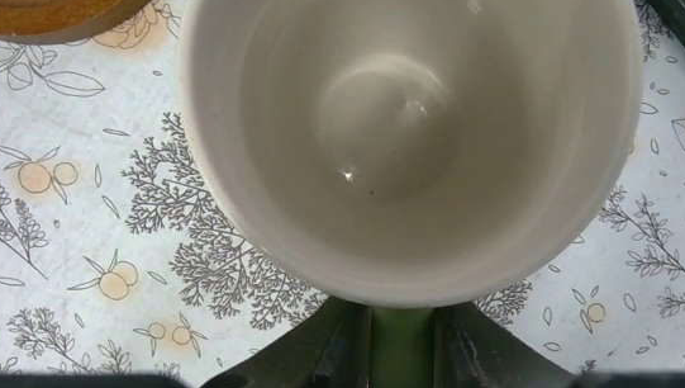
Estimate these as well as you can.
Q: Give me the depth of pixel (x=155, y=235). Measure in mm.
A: 207 millimetres
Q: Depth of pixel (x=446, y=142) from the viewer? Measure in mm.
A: 132 millimetres
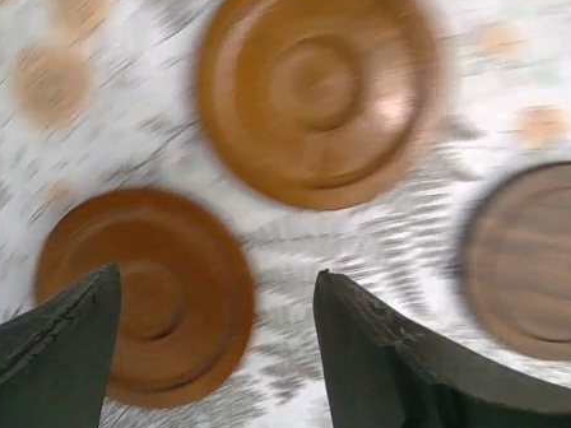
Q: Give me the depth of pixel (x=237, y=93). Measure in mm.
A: 240 millimetres
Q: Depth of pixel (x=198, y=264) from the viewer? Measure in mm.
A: 254 millimetres
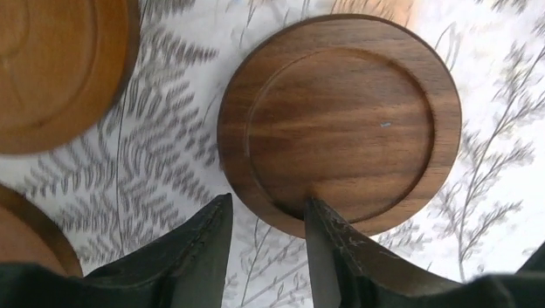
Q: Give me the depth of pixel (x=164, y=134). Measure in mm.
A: 149 millimetres
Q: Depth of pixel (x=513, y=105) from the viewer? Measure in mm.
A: 137 millimetres
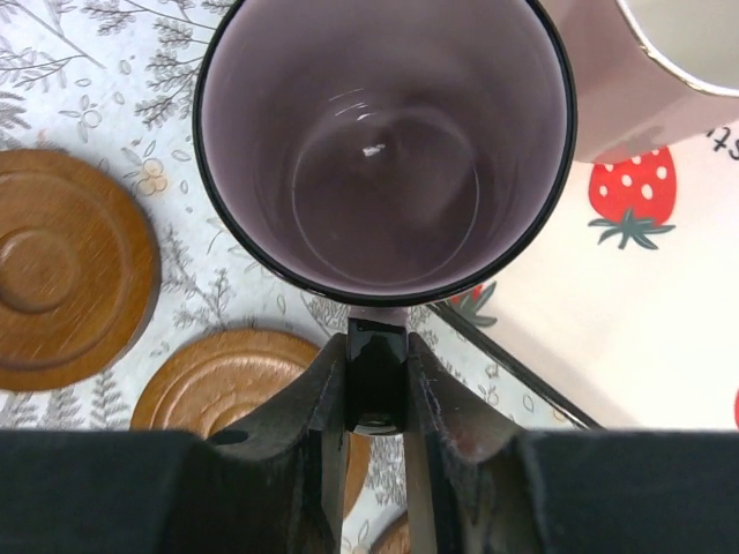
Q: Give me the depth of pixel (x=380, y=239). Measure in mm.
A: 157 millimetres
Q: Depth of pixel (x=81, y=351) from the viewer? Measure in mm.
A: 226 millimetres
